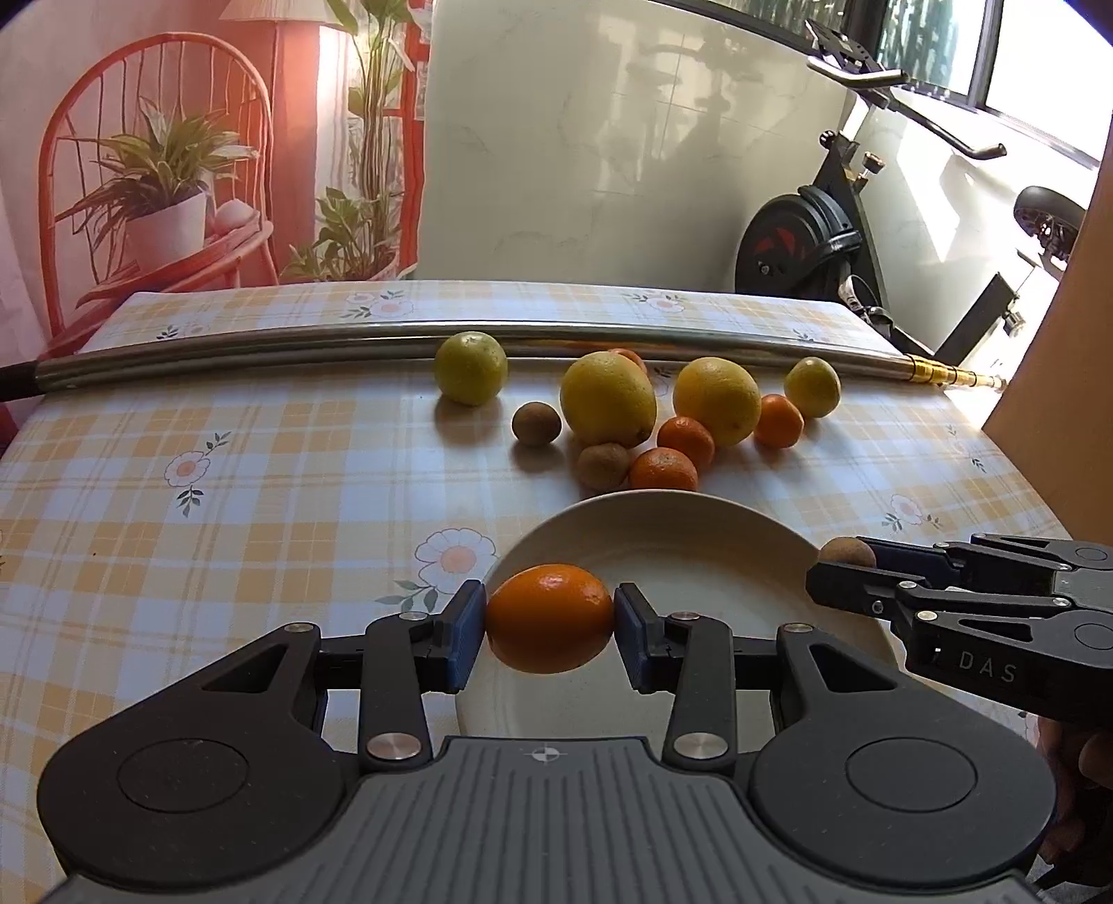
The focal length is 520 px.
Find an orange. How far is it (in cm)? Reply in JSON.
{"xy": [550, 619], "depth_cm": 12.7}
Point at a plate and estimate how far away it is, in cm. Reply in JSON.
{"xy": [701, 553], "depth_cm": 25.5}
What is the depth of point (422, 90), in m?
0.911
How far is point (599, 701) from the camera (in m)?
0.196
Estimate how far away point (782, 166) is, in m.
1.317
